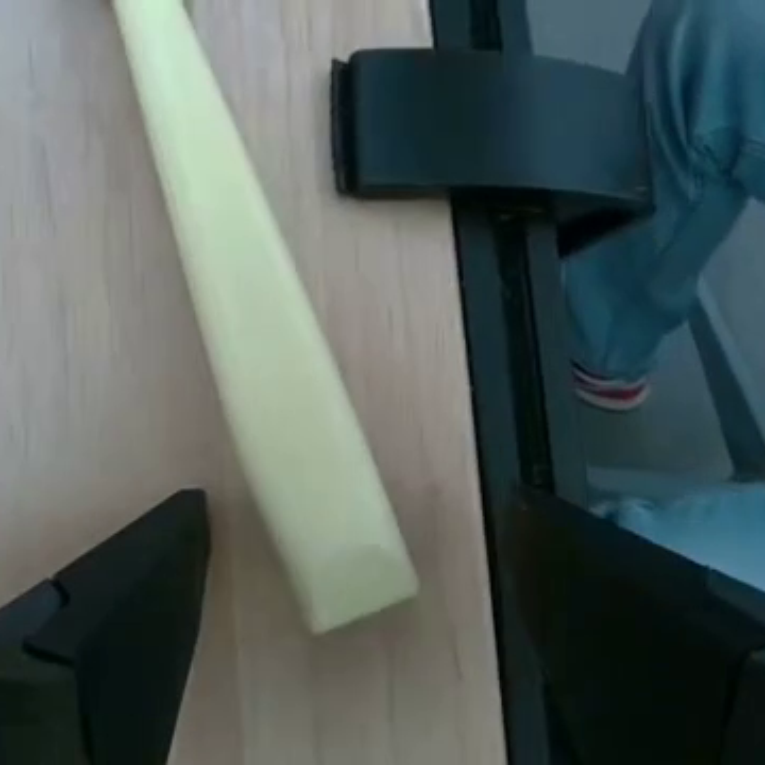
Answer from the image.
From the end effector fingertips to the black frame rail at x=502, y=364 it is 4.0 cm.
